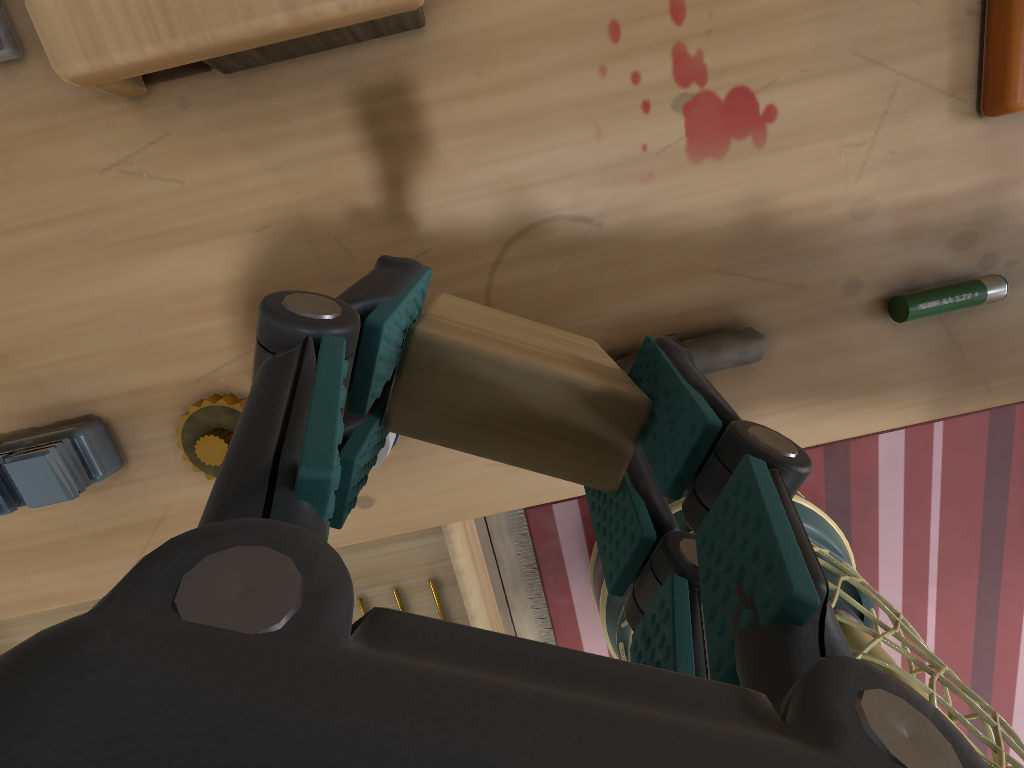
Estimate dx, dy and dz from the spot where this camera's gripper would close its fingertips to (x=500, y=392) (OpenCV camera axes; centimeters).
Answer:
(-0.3, -0.5, -1.5)

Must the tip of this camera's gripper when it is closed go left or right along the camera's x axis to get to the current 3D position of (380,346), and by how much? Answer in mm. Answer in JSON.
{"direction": "left", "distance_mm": 24}

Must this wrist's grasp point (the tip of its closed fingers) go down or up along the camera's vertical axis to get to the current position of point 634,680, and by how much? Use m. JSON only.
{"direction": "down", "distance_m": 0.019}

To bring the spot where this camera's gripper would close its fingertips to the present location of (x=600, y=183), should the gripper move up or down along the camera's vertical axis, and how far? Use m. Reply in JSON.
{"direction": "up", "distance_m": 0.100}

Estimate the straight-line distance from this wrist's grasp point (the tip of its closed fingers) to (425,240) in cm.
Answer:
13.8

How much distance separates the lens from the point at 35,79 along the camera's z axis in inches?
8.36

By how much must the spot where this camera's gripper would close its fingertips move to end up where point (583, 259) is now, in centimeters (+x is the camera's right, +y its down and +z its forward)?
(3.4, -6.7, 11.4)

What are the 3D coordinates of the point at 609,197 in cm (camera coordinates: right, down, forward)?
(4.6, -8.8, 23.5)

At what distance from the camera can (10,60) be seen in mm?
210

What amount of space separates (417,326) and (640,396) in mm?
54

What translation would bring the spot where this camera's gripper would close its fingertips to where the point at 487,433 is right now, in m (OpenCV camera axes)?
(-0.006, 0.005, -0.012)

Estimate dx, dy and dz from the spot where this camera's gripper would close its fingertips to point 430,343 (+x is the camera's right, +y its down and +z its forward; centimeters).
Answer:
(-1.8, -1.5, -1.9)

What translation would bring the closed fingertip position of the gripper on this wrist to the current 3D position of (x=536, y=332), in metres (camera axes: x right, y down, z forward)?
(0.007, -0.023, 0.028)

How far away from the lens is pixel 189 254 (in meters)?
0.235

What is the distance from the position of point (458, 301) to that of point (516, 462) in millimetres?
68

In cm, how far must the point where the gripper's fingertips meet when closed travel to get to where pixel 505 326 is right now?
3.1

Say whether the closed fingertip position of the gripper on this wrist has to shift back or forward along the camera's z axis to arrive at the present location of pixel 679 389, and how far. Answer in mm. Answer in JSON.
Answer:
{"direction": "back", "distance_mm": 20}

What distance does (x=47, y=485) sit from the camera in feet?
0.721

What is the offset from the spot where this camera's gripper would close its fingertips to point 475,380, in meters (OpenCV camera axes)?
(-0.009, -0.007, -0.016)

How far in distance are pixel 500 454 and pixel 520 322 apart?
0.060 m
